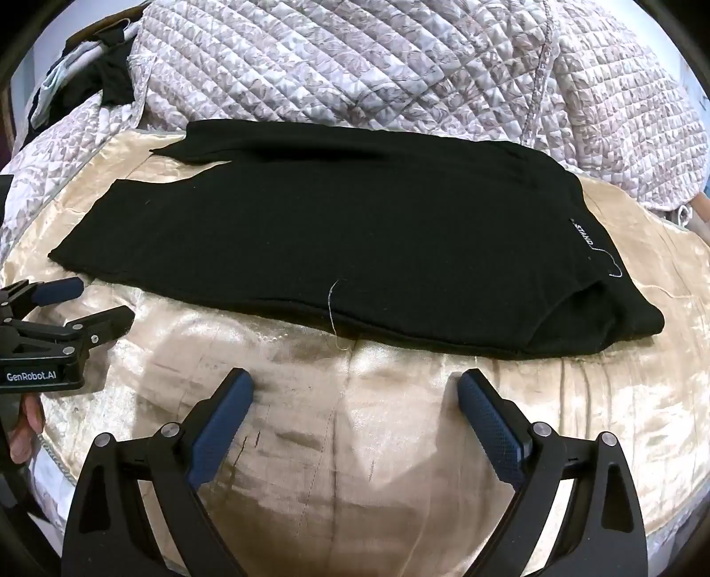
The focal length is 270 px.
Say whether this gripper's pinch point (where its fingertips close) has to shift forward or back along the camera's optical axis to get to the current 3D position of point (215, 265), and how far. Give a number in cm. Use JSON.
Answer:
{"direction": "forward", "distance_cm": 2.0}

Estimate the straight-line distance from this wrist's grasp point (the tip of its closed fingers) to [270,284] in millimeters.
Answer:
62

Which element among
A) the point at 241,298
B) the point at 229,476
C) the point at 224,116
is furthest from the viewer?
the point at 224,116

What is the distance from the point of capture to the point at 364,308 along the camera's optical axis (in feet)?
0.396

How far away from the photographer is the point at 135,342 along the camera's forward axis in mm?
119

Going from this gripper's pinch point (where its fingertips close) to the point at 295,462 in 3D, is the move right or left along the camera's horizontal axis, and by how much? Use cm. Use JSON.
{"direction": "left", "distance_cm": 2.3}

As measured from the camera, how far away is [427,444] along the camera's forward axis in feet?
0.308

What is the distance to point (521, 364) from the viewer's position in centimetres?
11.6

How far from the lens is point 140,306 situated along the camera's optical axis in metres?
0.136

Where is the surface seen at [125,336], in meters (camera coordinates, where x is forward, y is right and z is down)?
(0.120, -0.136, 0.023)

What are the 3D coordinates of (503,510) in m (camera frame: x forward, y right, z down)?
(0.070, 0.059, 0.083)

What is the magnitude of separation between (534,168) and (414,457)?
0.328m

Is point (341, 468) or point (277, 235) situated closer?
point (341, 468)

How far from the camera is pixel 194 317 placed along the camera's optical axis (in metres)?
0.131

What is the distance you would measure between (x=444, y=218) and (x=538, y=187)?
0.150m

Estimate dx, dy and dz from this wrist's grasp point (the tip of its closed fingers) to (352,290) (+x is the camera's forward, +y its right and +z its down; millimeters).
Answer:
(4, -2, -40)

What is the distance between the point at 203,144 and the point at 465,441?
0.447 meters

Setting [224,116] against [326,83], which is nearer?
[326,83]

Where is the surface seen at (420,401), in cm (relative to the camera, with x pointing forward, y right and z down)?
(10.6, 2.8, 4.3)

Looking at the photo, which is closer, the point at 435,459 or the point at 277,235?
the point at 435,459

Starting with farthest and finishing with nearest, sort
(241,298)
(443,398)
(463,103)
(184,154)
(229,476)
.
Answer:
(463,103) → (184,154) → (241,298) → (443,398) → (229,476)

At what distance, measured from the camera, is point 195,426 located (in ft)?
0.218

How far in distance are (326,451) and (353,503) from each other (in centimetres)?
2.4

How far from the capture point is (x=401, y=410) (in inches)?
4.09

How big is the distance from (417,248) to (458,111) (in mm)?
362

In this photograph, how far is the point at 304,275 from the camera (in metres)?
0.142

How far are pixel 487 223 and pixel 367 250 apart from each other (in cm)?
9.7
